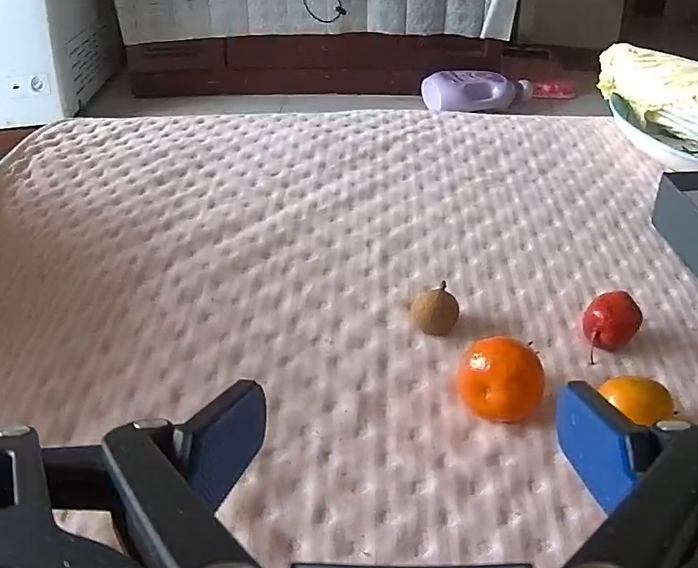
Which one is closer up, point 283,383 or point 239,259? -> point 283,383
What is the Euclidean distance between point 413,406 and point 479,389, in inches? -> 1.5 inches
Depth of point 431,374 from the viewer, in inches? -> 12.4 inches
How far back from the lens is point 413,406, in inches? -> 11.7 inches
